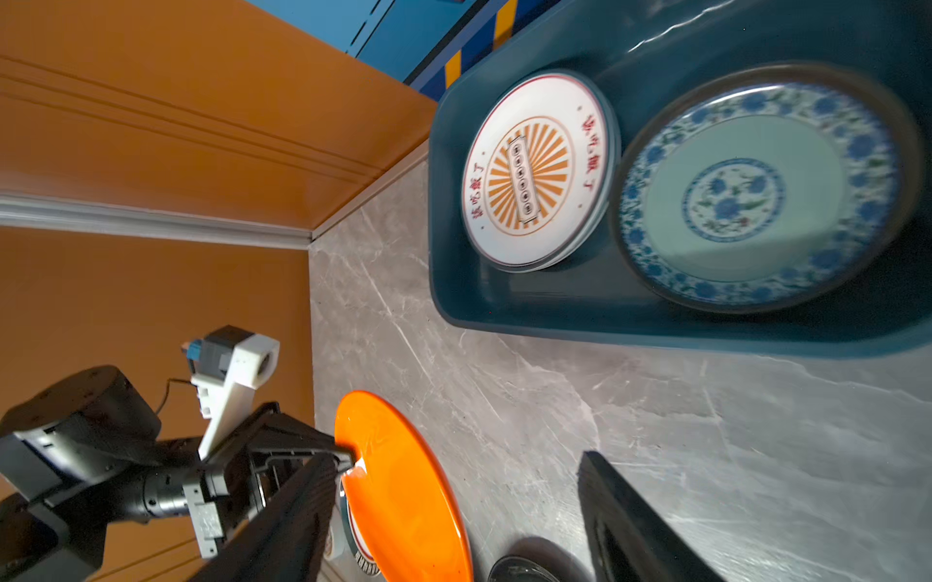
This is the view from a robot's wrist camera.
Considering only down and up in the image, which one backs the gripper off from the patterned plate at pixel x=768, y=192?
=> down
is the patterned plate at pixel x=768, y=192 on the right or left of the robot hand in this shot?
=> right
Does the plastic bin at pixel x=648, y=51 need to be pushed right or left to be horizontally centred in the photo?
=> left
In the photo, which way is toward the plastic bin at pixel x=648, y=51 for the gripper, vertically speaking?
=> up
